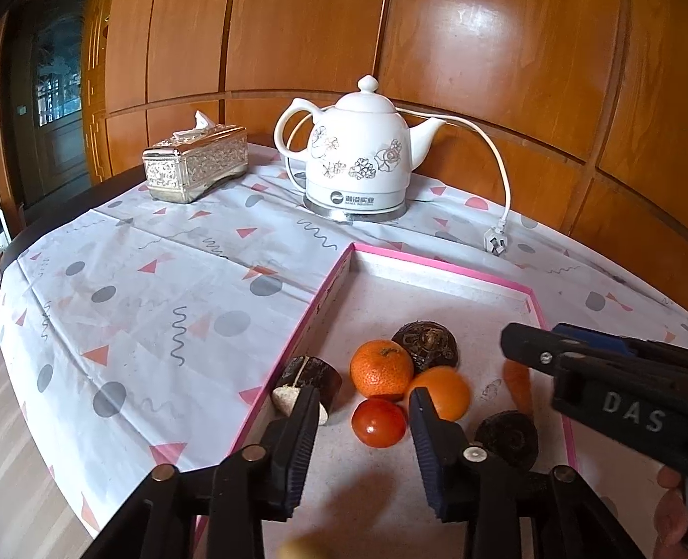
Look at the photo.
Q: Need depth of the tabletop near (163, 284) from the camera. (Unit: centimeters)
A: Somewhere near 27.5 cm.
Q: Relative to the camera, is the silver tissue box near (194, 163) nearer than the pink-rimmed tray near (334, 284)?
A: no
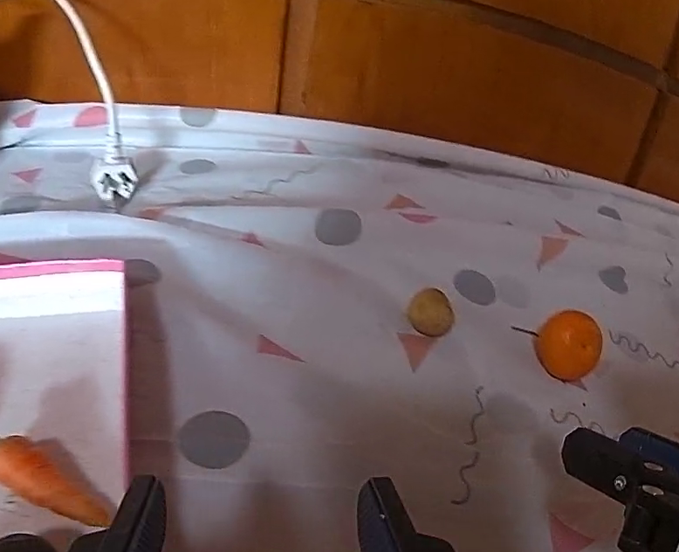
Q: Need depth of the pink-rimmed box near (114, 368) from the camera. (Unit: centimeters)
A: Somewhere near 23.0 cm.
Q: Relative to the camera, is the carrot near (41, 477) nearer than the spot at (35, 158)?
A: yes
